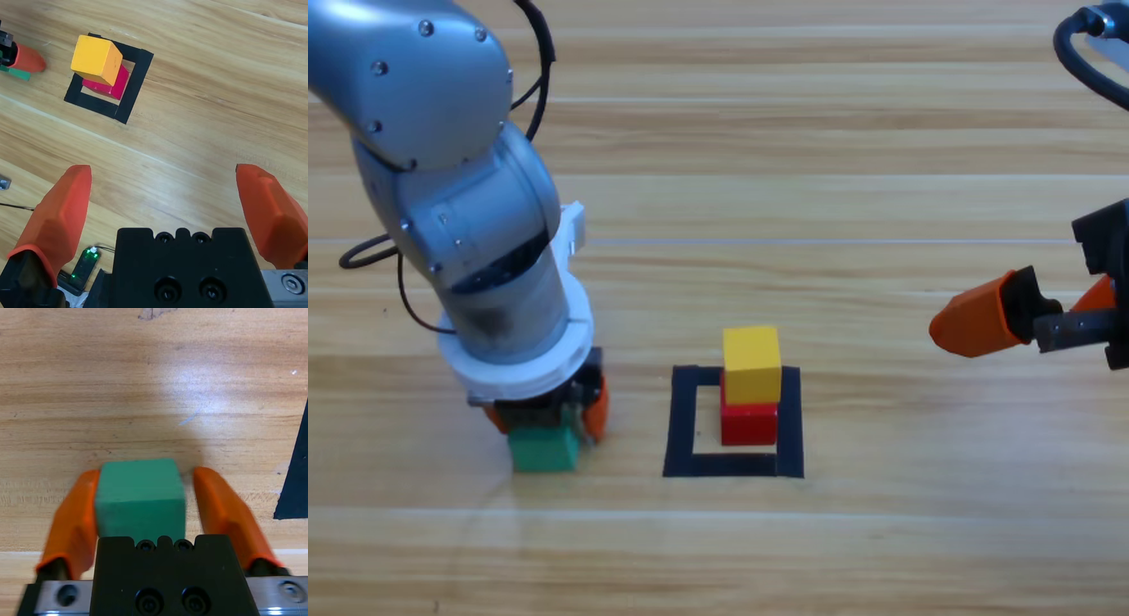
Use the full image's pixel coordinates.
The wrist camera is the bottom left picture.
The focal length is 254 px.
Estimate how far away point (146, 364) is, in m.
0.122
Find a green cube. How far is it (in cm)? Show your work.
Pixel: (139, 501)
Edge pixels: (95, 505), (185, 499)
Size in the image = sqrt((185 - 95)**2 + (505 - 499)**2) = 90 px
Actual size ~ 3.9 cm
Depth = focal length * actual size / size in the image = 254 * 3.9 / 90 = 11.0 cm
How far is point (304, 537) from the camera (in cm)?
17.0
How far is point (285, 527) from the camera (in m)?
0.166
